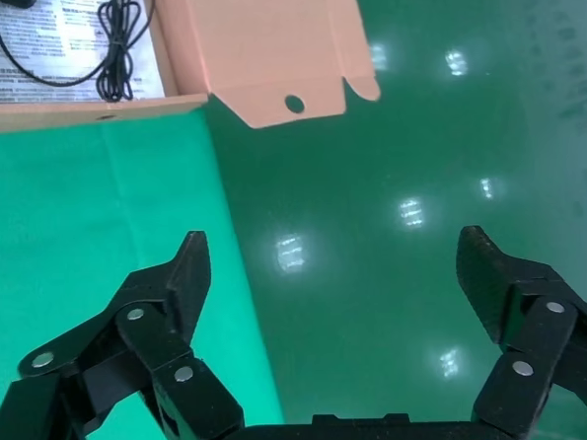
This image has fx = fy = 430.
Let me know whether the spot at [331, 77] is farther from the camera than 37cm.
A) No B) Yes
B) Yes
Quick check: how far is the spot at [390, 341] from the spot at [4, 212]?
A) 87.2cm B) 47.7cm
B) 47.7cm
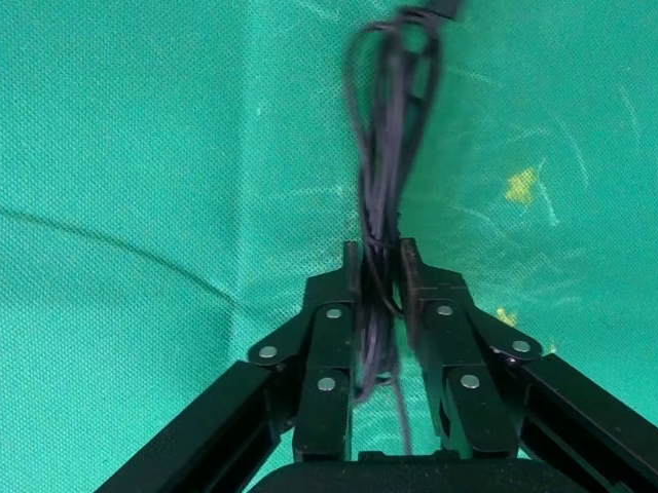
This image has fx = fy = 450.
Let me know whether the spot at [291, 190] is farther from the camera than 8cm.
A) No B) Yes
B) Yes
Quick check: how far is the spot at [35, 279] from the spot at [291, 190]?
A) 16.5cm B) 9.1cm
B) 9.1cm
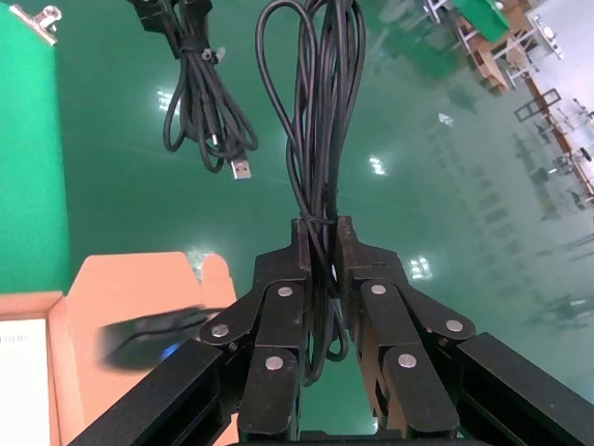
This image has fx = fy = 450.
Let me know whether the spot at [525, 419] is farther from the camera than 4cm.
A) No B) Yes
B) Yes
Quick check: how far is the spot at [525, 419] from the spot at [411, 375]?
2.2cm.
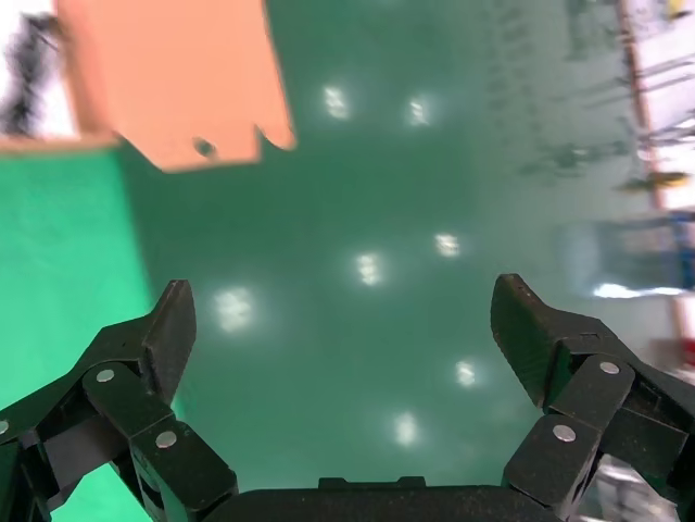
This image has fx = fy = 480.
Let me know whether the spot at [122, 381] is farther from the camera than 23cm.
A) No B) Yes
A) No
Quick check: how far is the spot at [244, 281] from the spot at [346, 24]?
A) 29.0cm B) 50.3cm C) 87.1cm D) 16.8cm
B) 50.3cm
